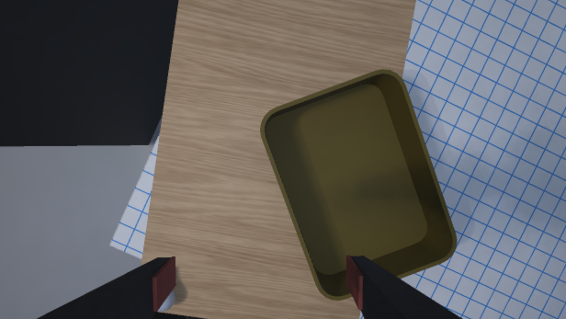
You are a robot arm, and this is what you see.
How far does the camera sit from pixel <41, 31>? Use inches. Digits only. Answer: 19.3
What's the distance to the bin @ <358, 180> from the camera position? Use inches. Digits only. Answer: 13.9
Checking: how far is the bin @ <358, 180> from pixel <82, 217>? Use inches. Digits only. Answer: 45.2
What's the camera's distance to pixel <106, 20>? Use inches. Digits only. Answer: 24.4
how far apart pixel <232, 40> and pixel <388, 148>
Use inches. Digits only. Answer: 8.5
From the camera, how far is pixel <82, 217>? Use inches. Digits only. Answer: 44.3
Could you work out the distance between pixel <41, 31> and pixel <344, 220>? Use inches. Digits only. Answer: 21.8
